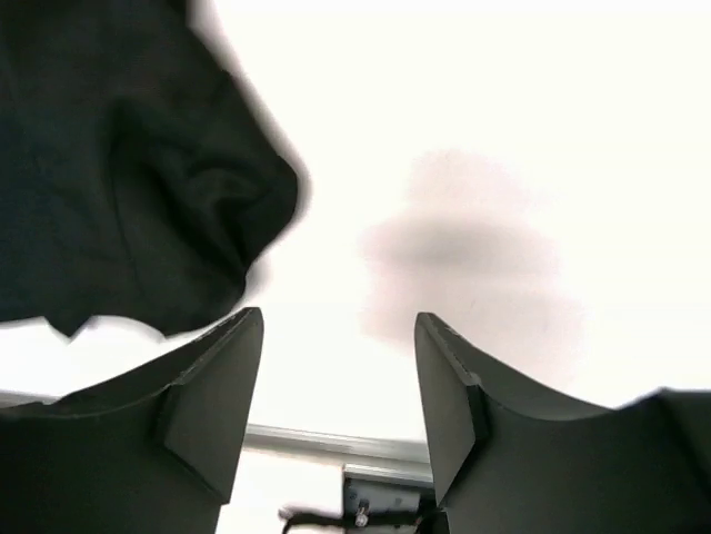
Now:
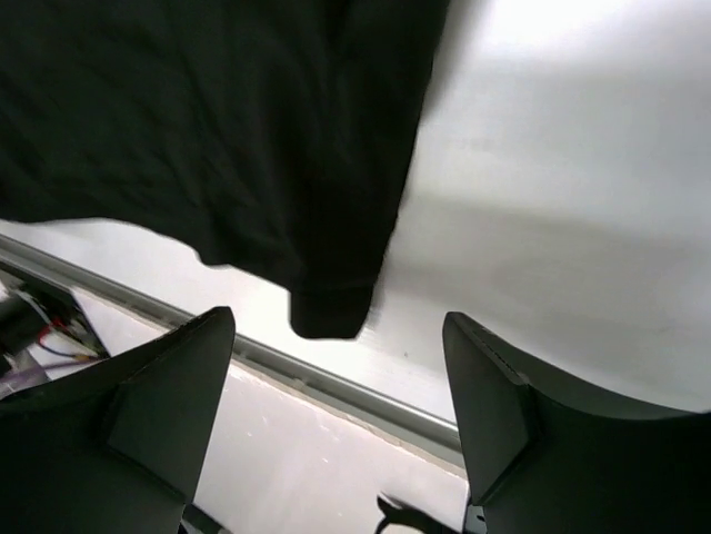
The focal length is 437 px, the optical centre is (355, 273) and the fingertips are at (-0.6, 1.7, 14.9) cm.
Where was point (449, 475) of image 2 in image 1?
[327, 468]
